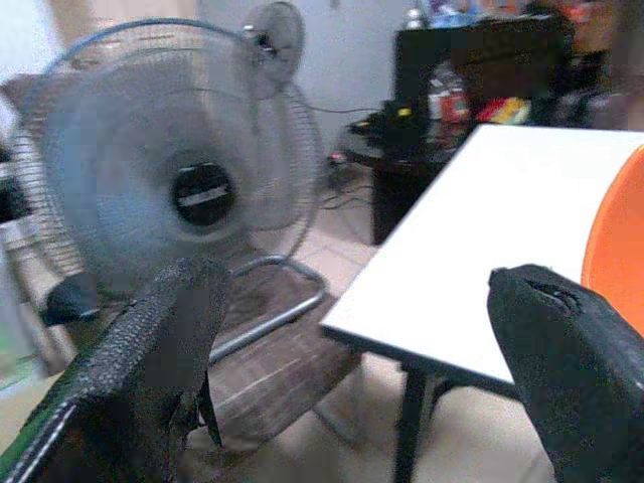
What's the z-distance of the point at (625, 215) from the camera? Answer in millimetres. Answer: 178 millimetres
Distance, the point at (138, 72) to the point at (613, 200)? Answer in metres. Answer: 0.580 metres
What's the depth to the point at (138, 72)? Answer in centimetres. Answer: 55.5 centimetres
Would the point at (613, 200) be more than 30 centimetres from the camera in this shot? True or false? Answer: false
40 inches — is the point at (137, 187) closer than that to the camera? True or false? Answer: true
